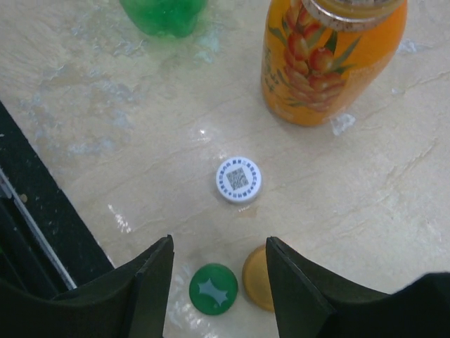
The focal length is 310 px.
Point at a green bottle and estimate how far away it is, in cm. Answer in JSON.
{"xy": [163, 15], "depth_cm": 20.0}
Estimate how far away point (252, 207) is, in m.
0.20
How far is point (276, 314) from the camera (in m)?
0.12
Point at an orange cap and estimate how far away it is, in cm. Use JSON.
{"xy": [255, 276], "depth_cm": 18.4}
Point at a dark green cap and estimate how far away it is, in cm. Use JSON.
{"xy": [213, 289], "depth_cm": 18.4}
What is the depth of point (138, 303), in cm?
8.0
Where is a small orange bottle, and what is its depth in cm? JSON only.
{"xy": [328, 64], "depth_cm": 12.9}
